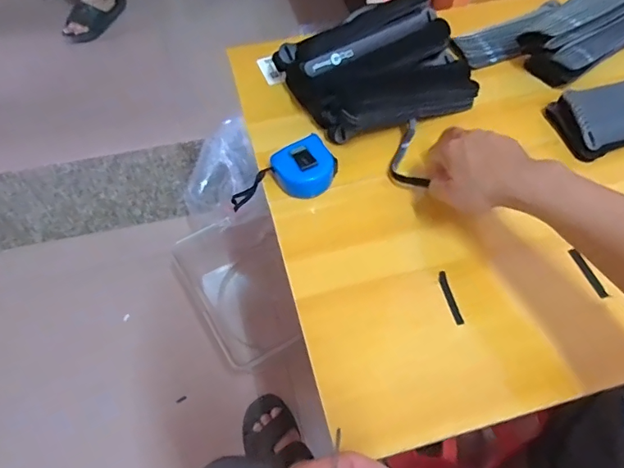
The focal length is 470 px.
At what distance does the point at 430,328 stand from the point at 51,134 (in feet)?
4.26

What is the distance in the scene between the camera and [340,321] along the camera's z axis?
50.1cm

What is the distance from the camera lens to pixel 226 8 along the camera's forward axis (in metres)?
1.68

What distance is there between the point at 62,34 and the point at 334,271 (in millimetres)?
1428

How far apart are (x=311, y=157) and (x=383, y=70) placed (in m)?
0.16

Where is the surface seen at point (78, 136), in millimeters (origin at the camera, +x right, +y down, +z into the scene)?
(-687, -286, 1413)

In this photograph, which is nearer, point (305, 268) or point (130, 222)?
point (305, 268)

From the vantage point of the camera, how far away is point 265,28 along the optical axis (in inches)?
65.23

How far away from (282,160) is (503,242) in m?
0.27

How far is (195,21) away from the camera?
1.65m

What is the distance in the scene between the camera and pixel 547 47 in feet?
2.05

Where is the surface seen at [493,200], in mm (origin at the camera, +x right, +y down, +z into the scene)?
(170, -31, 443)

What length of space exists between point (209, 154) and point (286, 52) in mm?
545

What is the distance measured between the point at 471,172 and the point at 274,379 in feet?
2.10

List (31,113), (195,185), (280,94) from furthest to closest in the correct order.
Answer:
(31,113) → (195,185) → (280,94)

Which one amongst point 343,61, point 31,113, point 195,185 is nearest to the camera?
point 343,61

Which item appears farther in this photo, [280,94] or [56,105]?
[56,105]

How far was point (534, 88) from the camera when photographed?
0.65 metres

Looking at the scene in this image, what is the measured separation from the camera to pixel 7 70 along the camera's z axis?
1.41 metres

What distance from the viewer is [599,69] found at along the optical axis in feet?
2.37

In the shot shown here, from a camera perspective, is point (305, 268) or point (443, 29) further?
point (443, 29)

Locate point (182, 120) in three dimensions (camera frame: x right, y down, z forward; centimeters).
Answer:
(-41.4, -36.2, 153.4)

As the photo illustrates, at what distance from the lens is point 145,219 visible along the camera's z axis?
1148mm
